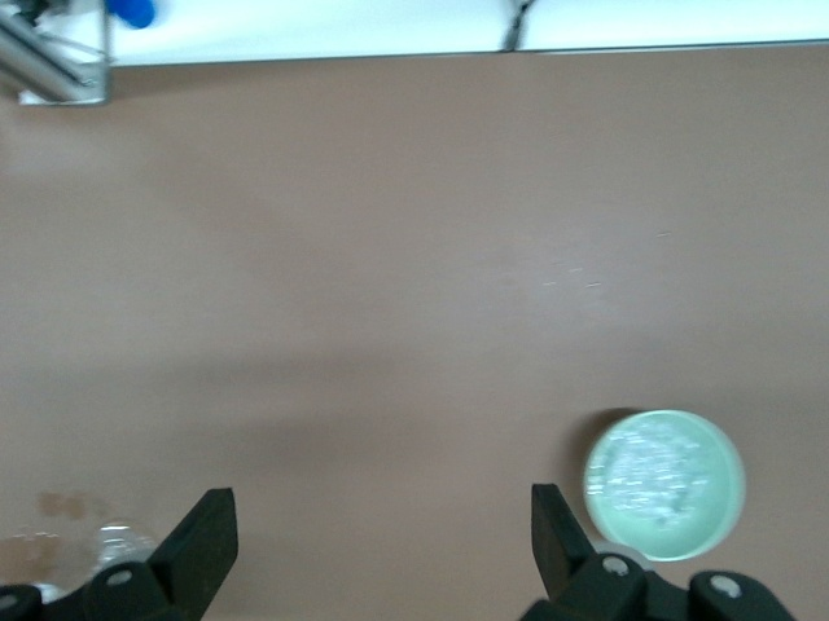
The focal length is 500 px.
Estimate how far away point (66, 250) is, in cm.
50.8
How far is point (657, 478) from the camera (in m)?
0.477
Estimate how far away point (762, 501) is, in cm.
49.8
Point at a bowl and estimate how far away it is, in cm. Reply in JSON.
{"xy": [665, 484], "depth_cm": 47.6}
